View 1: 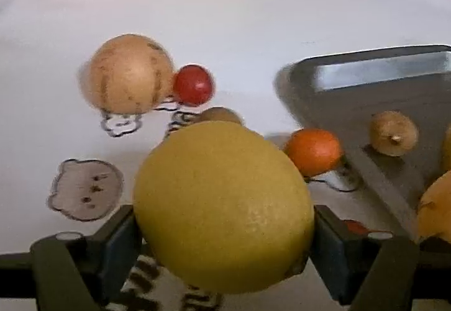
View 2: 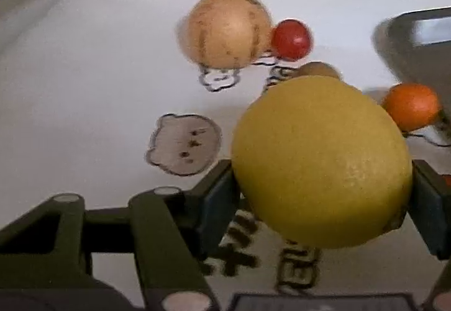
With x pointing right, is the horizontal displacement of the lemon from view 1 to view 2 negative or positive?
positive

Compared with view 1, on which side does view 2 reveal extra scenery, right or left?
left

